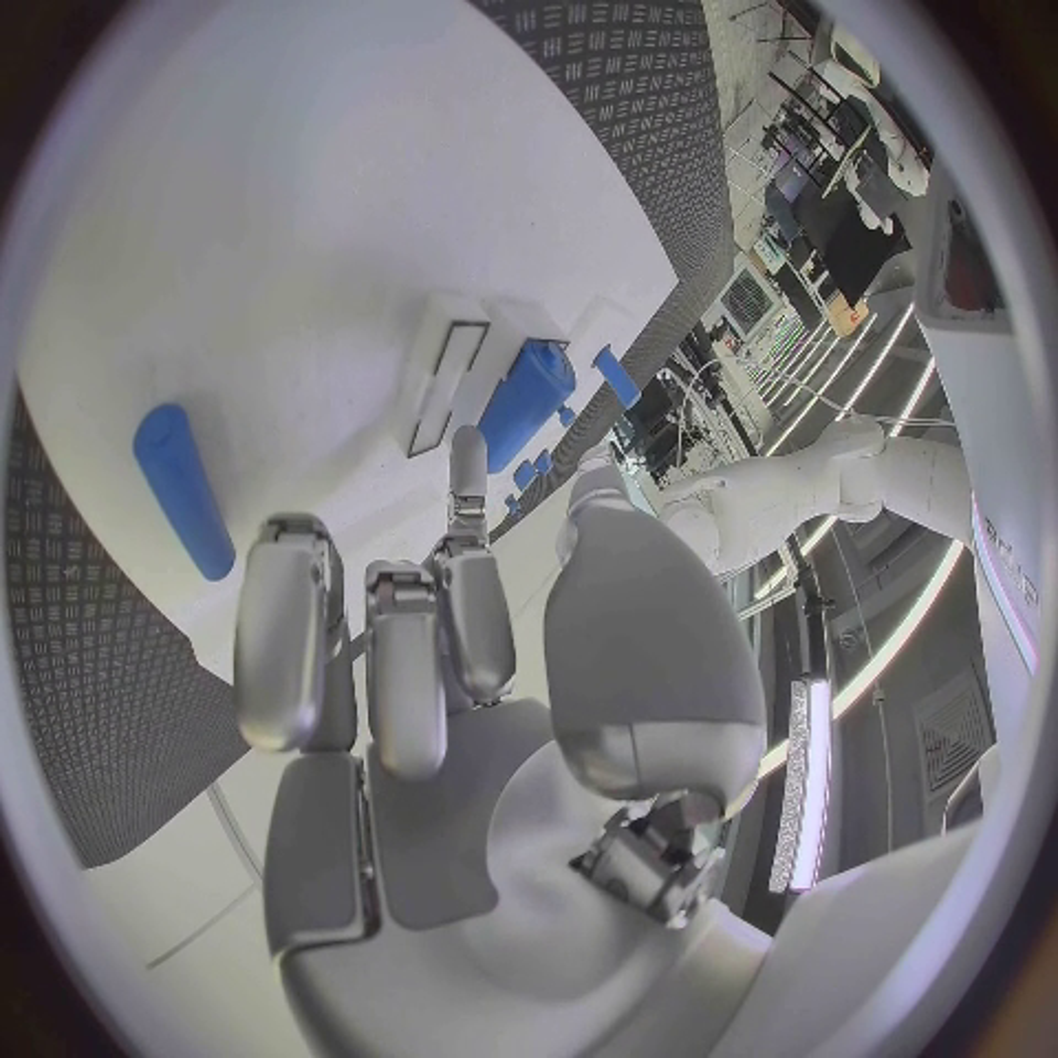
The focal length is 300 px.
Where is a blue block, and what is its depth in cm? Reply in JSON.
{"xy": [525, 404], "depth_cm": 12.4}
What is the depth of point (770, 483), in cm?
30.8
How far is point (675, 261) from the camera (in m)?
0.199
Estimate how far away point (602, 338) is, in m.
0.209
